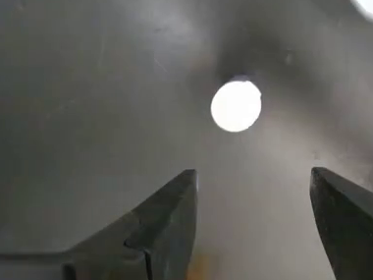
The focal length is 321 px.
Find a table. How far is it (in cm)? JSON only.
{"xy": [35, 64], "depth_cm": 25.1}
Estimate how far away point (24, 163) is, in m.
0.276
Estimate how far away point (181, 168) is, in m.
0.262
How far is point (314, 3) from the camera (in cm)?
22.0
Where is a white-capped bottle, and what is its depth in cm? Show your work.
Pixel: (236, 104)
Edge pixels: (217, 125), (256, 86)
Apparent span = √((256 - 217)² + (125 - 86)²) = 55 px
Actual span ≈ 3.1 cm
Depth = focal length × actual span / apparent span = 321 × 3.1 / 55 = 18.1 cm
